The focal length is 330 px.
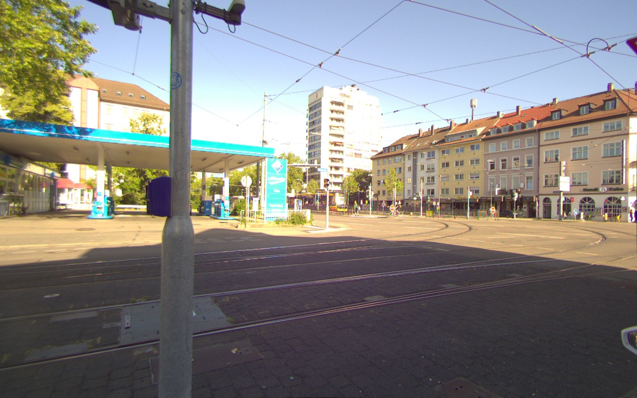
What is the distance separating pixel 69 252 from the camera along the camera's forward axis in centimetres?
859

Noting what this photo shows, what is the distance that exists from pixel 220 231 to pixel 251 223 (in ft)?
9.85

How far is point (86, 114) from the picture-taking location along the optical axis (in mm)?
48532

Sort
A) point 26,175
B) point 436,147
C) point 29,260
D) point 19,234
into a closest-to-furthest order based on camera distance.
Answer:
point 29,260 → point 19,234 → point 26,175 → point 436,147

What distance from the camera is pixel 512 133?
5838cm

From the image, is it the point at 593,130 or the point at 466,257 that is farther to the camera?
the point at 593,130

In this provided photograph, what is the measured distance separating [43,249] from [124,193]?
1710 inches

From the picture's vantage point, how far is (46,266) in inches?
257

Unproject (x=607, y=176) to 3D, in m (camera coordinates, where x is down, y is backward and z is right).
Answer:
(-3.56, -49.28, 43.26)

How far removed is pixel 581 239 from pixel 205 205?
2839 cm

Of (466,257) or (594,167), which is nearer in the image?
(466,257)

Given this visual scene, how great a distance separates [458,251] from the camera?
9.33 m

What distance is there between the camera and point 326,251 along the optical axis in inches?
356

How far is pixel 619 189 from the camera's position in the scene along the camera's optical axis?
45.6 metres

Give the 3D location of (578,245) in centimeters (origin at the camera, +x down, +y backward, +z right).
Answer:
(145, -1102, 869)

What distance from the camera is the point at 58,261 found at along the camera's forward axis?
700 centimetres

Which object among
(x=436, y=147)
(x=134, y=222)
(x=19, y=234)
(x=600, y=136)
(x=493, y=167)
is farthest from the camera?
(x=436, y=147)

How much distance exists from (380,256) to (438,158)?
69404 millimetres

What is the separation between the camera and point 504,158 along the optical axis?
59555 millimetres

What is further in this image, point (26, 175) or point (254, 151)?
point (26, 175)

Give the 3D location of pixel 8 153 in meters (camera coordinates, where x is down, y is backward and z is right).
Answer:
(-3.08, -22.04, -21.07)

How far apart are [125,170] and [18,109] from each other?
14.5 m

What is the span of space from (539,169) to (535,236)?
161 ft
